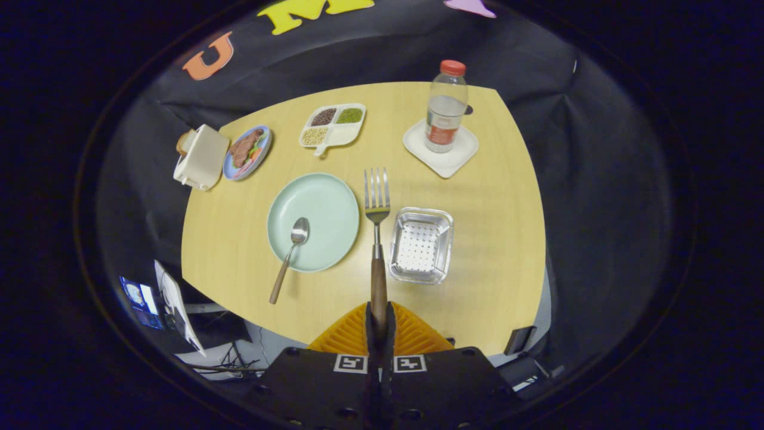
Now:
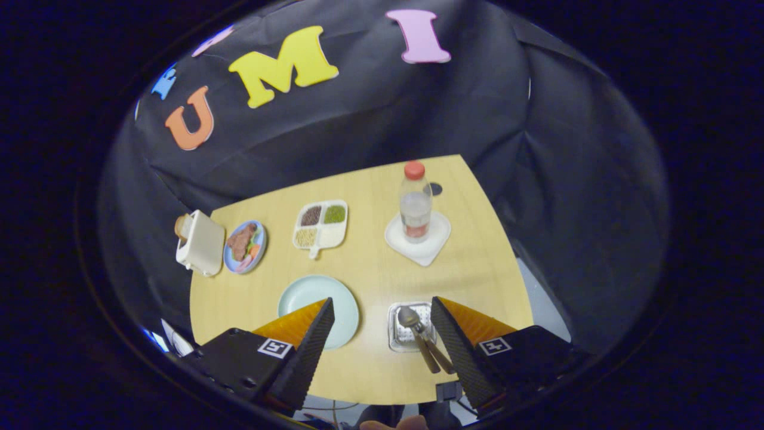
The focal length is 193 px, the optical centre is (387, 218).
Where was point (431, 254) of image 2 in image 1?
[453, 166]
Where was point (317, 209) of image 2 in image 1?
[332, 111]
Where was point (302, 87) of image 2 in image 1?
[332, 14]
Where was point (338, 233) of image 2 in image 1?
[351, 133]
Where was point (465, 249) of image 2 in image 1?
[489, 171]
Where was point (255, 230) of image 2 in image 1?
[261, 135]
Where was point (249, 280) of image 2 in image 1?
[245, 187]
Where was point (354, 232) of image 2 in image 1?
[368, 134]
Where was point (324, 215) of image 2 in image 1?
[338, 116]
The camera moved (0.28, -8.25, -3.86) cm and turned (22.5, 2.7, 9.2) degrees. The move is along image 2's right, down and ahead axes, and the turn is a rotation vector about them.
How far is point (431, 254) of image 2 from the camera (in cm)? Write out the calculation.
Same point in image 1: (453, 166)
Lens distortion: too large to triangulate
Estimated depth: about 41.0 cm
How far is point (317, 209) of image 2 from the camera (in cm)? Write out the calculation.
Same point in image 1: (332, 111)
Lens distortion: too large to triangulate
Estimated depth: about 54.1 cm
